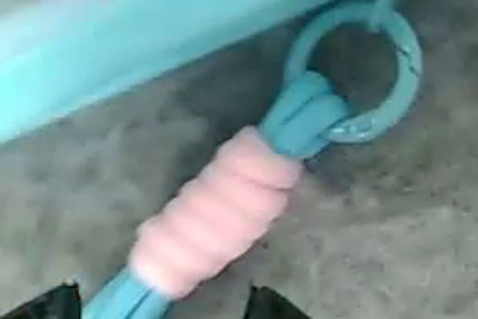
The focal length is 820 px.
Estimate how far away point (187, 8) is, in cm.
14.1
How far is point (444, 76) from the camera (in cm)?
14.9
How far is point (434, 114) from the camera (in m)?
0.15
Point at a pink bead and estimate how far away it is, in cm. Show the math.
Location: (229, 206)
Opposite edges: (148, 283), (278, 156)
Span in the image = √((278 − 148)² + (283 − 156)²) = 182 px
Physical span ≈ 3.5 cm
Depth = focal length × physical span / span in the image = 820 × 3.5 / 182 = 15.8 cm
